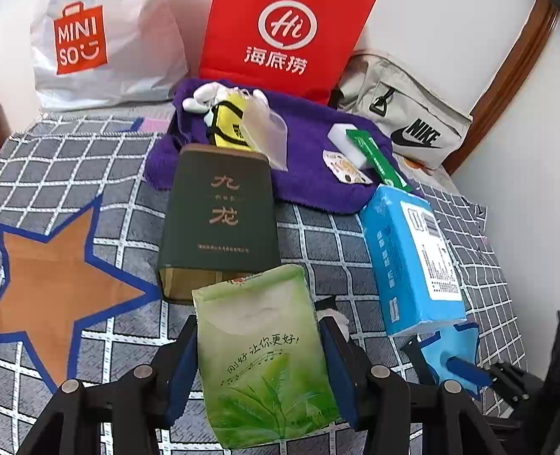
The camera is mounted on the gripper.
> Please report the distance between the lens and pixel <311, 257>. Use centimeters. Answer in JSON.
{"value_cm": 25.5}
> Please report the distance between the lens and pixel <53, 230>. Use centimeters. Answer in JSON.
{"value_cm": 17.1}
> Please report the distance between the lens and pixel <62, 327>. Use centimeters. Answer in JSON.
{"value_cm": 13.2}
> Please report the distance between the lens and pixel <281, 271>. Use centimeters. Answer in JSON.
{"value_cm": 11.3}
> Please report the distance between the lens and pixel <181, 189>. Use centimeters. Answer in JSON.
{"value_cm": 17.3}
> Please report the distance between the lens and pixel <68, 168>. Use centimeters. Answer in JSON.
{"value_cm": 21.6}
